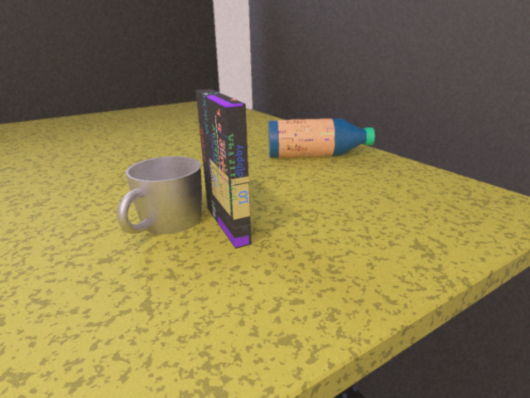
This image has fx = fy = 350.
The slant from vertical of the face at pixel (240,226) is 0 deg.
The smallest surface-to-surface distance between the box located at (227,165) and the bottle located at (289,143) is 0.17 m.
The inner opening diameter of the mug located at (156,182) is 0.08 m.
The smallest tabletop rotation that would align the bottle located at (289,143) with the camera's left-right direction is 2 deg.
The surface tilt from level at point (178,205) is 85 deg.
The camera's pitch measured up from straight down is 65 deg.
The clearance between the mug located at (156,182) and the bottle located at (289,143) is 0.19 m.
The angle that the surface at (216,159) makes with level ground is 90 deg.
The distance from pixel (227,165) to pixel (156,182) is 0.08 m.
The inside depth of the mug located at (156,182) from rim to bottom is 0.06 m.
